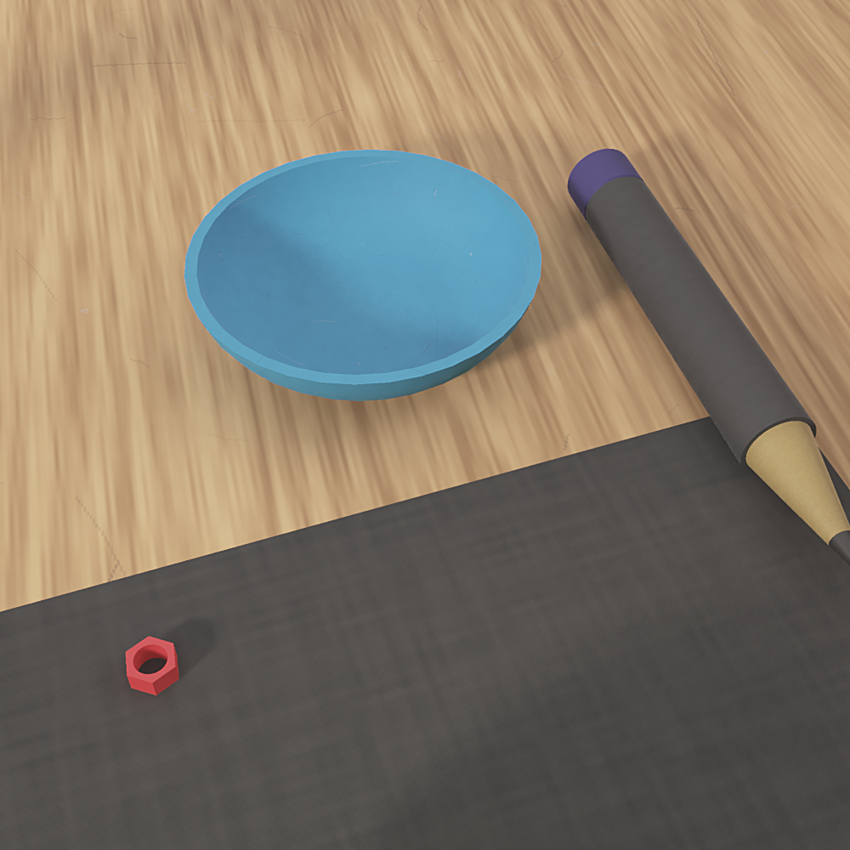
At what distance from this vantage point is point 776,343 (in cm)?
32.2

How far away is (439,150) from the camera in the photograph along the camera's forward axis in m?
0.379

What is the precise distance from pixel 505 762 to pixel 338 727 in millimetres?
34

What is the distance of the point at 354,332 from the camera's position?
1.053ft

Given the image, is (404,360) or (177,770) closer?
(177,770)

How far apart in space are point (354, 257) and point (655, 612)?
13.0 cm

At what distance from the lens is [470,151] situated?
37.8 centimetres

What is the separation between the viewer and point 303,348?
317 mm

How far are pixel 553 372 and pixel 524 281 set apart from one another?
0.081 feet

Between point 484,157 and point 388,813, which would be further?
point 484,157

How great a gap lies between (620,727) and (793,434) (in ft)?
0.252

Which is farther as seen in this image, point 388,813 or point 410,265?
point 410,265

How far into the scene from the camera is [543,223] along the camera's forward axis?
355 millimetres

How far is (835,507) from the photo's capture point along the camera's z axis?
0.886 feet

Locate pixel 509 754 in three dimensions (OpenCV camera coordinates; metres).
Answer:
(0.016, 0.064, 0.247)

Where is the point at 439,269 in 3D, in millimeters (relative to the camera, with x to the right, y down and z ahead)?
(4, -41, 335)

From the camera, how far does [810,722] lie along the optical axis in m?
0.251
